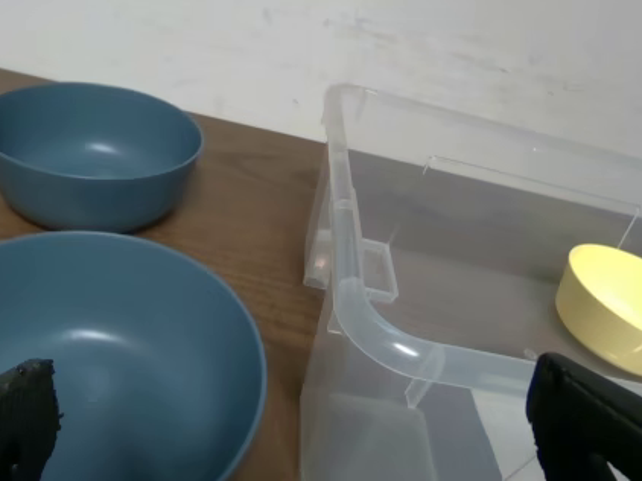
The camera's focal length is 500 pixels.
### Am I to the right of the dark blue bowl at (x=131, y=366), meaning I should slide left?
yep

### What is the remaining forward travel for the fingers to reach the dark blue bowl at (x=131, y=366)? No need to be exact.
That'd be 0.14 metres.

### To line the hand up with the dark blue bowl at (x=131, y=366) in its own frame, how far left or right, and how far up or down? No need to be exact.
Move 0.08 metres to the left and 0.13 metres down.

